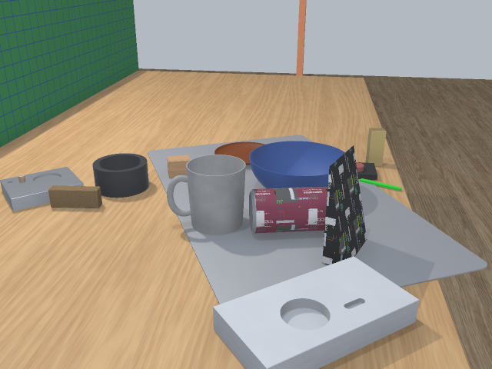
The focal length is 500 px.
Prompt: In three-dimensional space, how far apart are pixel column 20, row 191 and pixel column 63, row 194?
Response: 8 cm

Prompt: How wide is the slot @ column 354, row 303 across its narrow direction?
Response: 1 cm

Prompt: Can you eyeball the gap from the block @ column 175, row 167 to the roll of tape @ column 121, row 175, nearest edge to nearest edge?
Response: 4 cm

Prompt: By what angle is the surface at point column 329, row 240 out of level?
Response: 90 degrees

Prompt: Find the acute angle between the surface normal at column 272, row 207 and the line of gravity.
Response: 55 degrees

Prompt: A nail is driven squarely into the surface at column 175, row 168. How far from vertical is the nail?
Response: 90 degrees

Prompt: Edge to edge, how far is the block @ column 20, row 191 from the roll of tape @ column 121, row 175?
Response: 2 cm

